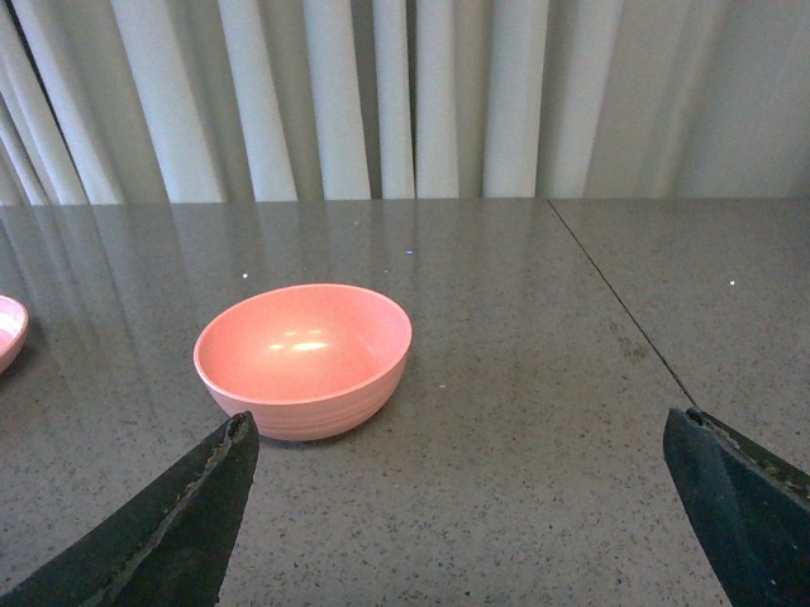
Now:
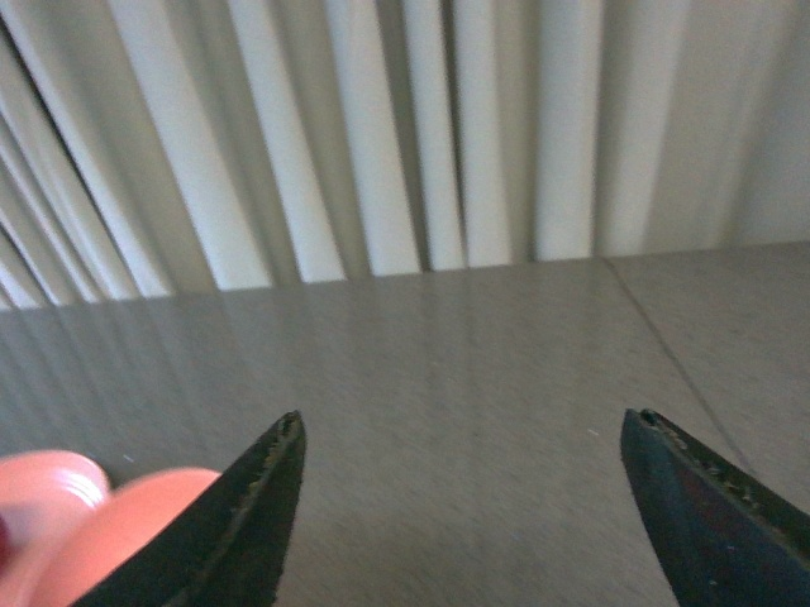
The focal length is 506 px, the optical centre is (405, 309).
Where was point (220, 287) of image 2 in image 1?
[172, 200]
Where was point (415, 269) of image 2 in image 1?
[366, 197]
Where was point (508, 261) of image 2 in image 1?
[455, 195]
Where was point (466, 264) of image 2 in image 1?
[416, 195]
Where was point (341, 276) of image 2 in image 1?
[293, 198]
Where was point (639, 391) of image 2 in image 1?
[565, 288]
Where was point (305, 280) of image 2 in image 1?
[258, 199]
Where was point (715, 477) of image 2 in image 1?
on the gripper
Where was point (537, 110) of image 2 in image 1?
[493, 47]
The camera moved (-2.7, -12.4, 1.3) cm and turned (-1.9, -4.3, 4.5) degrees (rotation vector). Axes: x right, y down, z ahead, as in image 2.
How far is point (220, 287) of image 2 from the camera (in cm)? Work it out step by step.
Match in image 1: (172, 200)
Lens distortion: small
Corrected for the turn = (172, 200) rotated by (1.9, 4.3, -4.5) degrees = (207, 203)
Parallax in y = 203 - 287 = -84 px
Pixels from centre = 203 - 309 = -106 px
Depth = (focal length * move down - pixels from centre * move ahead) / parallax = (506 * (-12.4) - (-106) * 1.3) / (-84) = (-6274.4 - (-137.8)) / (-84) = -6136.6 / (-84) = 73.1 cm
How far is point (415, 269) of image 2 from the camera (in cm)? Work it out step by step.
Match in image 1: (366, 197)
Lens distortion: small
Corrected for the turn = (366, 197) rotated by (1.9, 4.3, -4.5) degrees = (395, 182)
Parallax in y = 182 - 269 = -87 px
Pixels from centre = 182 - 309 = -127 px
Depth = (focal length * move down - pixels from centre * move ahead) / parallax = (506 * (-12.4) - (-127) * 1.3) / (-87) = (-6274.4 - (-165.1)) / (-87) = -6109.3 / (-87) = 70.2 cm
